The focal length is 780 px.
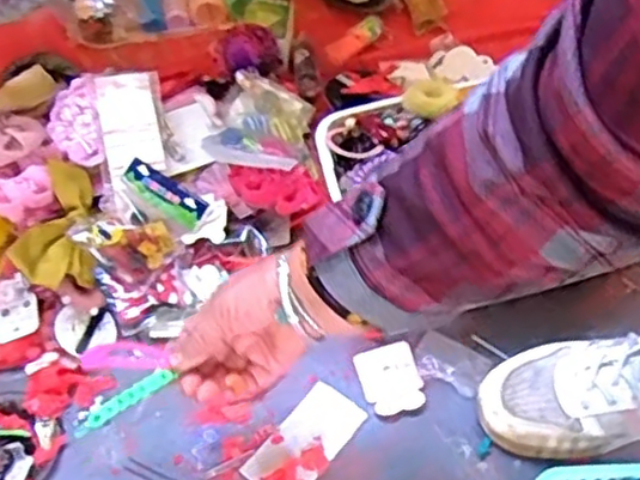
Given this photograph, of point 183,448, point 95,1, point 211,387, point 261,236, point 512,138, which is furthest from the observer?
point 95,1

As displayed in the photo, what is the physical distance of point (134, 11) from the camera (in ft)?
3.055

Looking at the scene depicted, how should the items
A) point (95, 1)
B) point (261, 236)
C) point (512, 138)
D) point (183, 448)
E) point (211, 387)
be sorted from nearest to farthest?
point (512, 138) < point (211, 387) < point (183, 448) < point (261, 236) < point (95, 1)

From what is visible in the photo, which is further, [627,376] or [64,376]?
[64,376]

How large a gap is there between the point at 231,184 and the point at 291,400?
21.7 centimetres

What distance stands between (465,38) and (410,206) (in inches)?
21.81

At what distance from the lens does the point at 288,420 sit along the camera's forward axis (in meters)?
0.639

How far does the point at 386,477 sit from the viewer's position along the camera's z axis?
23.86 inches

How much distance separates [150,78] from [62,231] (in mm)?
181

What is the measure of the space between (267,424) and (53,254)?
0.227m

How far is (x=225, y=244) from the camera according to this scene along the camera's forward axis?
72.1cm

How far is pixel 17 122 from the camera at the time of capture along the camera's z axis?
2.578 ft

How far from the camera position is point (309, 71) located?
844 millimetres

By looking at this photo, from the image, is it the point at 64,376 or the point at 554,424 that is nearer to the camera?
the point at 554,424

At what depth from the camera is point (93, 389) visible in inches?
25.63

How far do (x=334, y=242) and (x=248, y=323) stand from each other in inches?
4.26

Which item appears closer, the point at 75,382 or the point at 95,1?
the point at 75,382

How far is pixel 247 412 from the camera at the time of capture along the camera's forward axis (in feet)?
2.119

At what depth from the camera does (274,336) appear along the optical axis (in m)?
0.549

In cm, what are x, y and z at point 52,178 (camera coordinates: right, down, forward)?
(-24.2, -5.4, 72.6)

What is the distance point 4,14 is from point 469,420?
2.445 feet

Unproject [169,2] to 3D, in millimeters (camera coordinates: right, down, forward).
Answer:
(-178, -281, 960)

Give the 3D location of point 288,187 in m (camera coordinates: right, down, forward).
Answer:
(-0.028, -0.047, 0.714)
